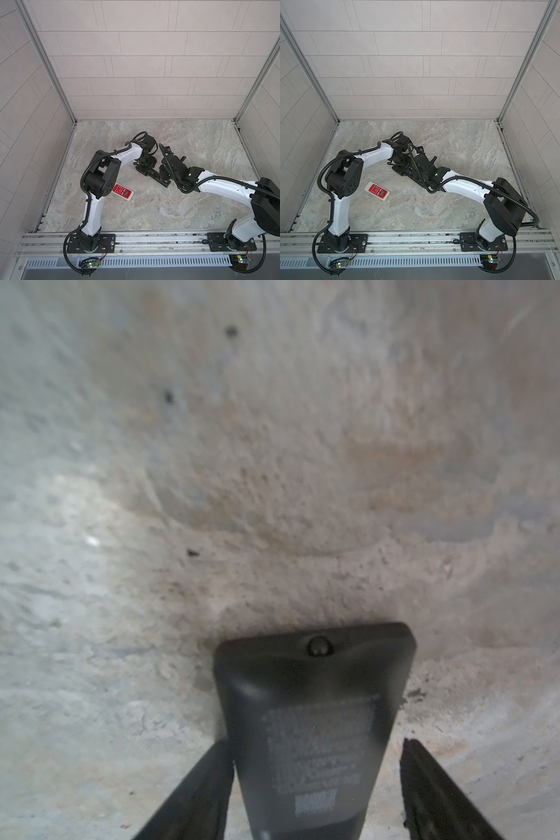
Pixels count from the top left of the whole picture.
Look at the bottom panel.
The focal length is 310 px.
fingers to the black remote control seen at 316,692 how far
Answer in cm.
Approximately 3.5 cm
